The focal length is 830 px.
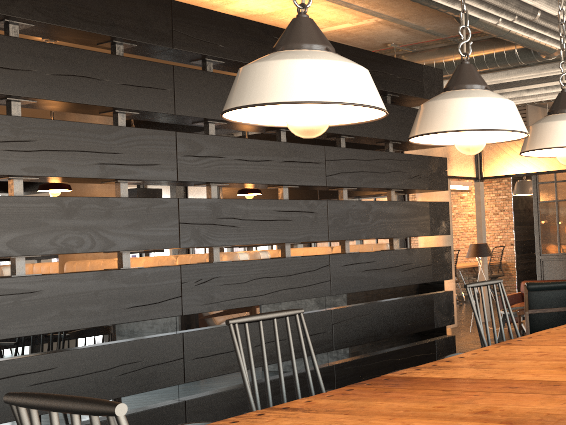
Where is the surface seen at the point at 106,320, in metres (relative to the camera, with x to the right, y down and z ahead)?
(-0.86, 0.56, 4.93)

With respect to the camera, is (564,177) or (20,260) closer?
(20,260)

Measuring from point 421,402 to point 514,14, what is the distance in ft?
12.1

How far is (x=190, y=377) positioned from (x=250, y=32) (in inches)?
85.7

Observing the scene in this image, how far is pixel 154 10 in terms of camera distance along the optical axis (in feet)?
17.2

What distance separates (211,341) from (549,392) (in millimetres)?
3234

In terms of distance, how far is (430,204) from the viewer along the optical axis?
7.00 m

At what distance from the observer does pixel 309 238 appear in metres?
5.99

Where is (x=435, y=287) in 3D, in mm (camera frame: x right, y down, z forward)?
(1243, 641, 7070)

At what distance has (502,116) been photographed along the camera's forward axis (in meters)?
2.30

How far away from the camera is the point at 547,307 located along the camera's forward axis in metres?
7.87

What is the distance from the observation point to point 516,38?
241 inches

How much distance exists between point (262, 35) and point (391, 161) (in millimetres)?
1487

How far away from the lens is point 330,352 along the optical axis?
6.15 meters

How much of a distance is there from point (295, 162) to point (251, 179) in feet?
1.33

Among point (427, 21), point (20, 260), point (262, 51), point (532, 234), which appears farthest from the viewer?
point (532, 234)

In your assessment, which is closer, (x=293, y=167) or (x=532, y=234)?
(x=293, y=167)

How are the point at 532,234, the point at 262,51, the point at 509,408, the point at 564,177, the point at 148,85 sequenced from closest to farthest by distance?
1. the point at 509,408
2. the point at 148,85
3. the point at 262,51
4. the point at 564,177
5. the point at 532,234

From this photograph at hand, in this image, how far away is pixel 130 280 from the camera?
5.03m

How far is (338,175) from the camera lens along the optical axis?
6228mm

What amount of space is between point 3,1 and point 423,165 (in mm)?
3367

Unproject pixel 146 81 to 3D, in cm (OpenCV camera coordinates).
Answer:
(-71, -73, 518)

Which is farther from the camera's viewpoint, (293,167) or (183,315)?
(293,167)
